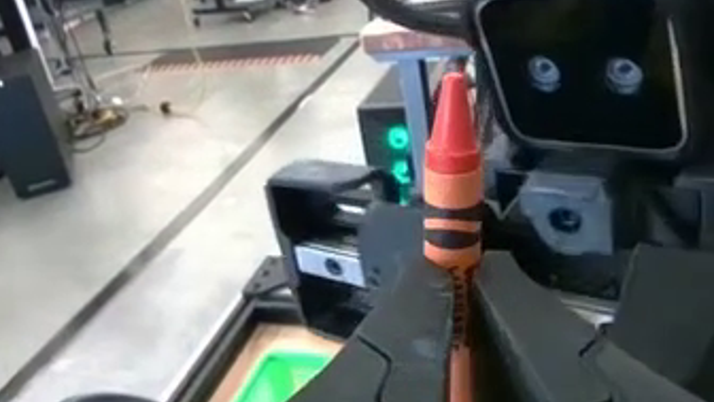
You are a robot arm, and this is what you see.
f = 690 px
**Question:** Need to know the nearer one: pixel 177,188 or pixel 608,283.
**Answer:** pixel 608,283

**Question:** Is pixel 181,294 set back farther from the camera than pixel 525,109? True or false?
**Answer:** true

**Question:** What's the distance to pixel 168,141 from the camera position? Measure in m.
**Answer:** 3.667 m

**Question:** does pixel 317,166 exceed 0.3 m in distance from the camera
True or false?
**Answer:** false

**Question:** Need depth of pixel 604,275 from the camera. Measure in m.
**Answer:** 0.156 m

